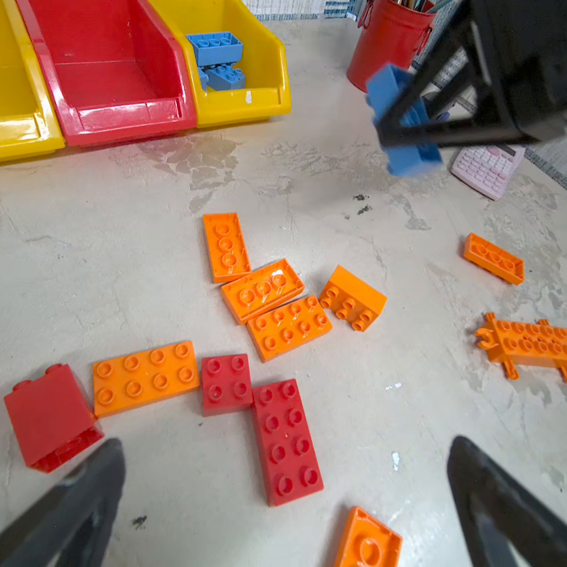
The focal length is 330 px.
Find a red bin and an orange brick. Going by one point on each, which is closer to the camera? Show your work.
Red bin: pixel (393, 38), depth ≈ 47.0 cm
Orange brick: pixel (230, 263), depth ≈ 28.6 cm
Compare the depths: 28.6 < 47.0
Answer: orange brick
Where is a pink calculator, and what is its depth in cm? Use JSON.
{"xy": [485, 165], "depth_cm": 46.8}
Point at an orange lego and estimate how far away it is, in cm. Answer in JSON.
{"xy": [141, 377], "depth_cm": 21.8}
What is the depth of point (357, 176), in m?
0.407
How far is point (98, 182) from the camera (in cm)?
30.8
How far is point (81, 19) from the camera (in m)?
0.367
